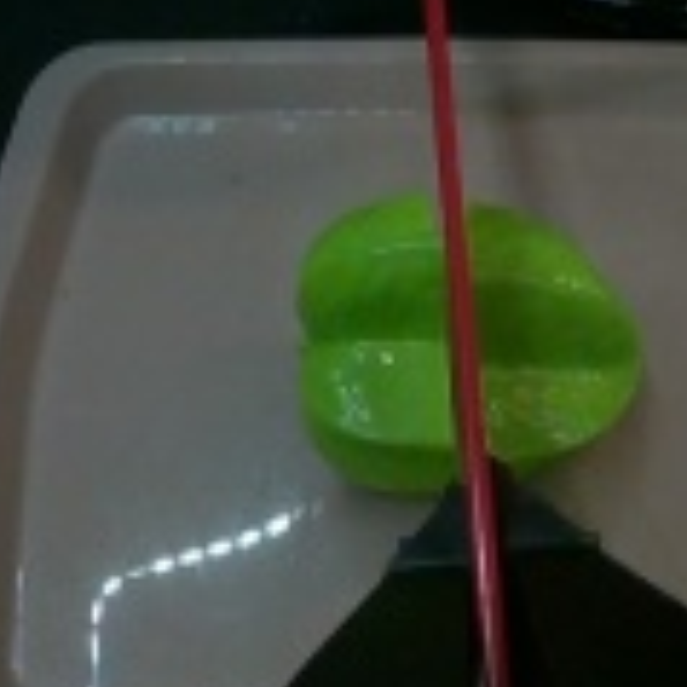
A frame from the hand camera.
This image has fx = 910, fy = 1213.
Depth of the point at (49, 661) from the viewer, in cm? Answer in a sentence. Relative to the camera, the point at (49, 661) sits at a depth of 19.7 cm.
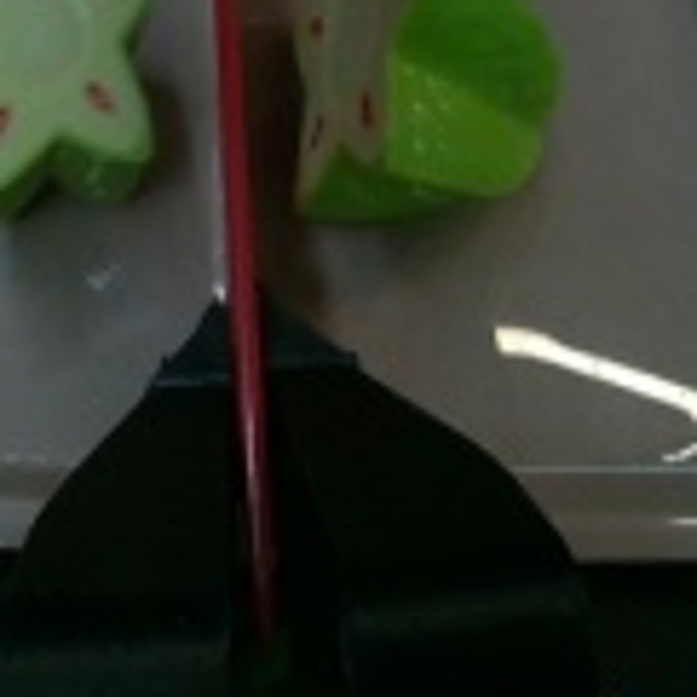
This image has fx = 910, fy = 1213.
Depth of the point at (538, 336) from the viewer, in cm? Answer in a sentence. Relative to the camera, the point at (538, 336) sits at a depth of 17.9 cm.
